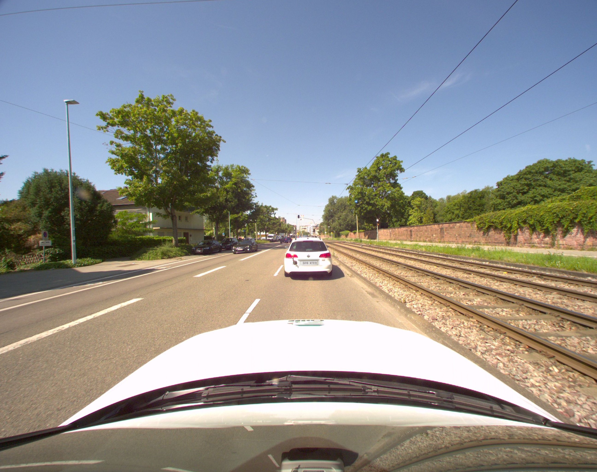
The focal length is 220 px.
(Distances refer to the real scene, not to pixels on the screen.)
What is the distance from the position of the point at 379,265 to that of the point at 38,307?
11616 millimetres

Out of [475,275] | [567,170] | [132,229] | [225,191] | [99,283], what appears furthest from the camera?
[567,170]

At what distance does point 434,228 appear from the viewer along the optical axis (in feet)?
81.4

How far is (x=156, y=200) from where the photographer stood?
66.4 feet

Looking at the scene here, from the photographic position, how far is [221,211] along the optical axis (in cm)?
3214

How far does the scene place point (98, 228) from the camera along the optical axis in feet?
56.2

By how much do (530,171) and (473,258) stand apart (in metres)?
62.1

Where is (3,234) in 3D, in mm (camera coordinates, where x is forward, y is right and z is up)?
(14286, -19115, 3)

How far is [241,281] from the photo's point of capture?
24.8 ft

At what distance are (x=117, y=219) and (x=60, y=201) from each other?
4295mm

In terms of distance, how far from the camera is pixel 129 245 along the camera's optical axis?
20.7 m

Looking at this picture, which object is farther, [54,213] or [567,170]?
[567,170]

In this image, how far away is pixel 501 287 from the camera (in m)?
5.91

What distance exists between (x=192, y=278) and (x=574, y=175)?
75263mm

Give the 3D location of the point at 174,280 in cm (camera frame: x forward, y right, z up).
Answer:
(783, -448, -159)

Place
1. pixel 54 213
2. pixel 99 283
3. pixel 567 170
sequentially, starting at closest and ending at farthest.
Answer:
pixel 99 283 < pixel 54 213 < pixel 567 170

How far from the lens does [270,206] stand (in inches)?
2885

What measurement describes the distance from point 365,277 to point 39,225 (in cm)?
2178

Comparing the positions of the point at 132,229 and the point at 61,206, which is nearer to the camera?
the point at 61,206

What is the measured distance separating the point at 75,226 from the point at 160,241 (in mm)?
10000

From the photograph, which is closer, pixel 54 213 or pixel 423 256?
pixel 423 256

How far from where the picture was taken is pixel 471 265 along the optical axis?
10167 mm

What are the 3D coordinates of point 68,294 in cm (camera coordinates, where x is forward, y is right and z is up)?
(667, -700, -177)
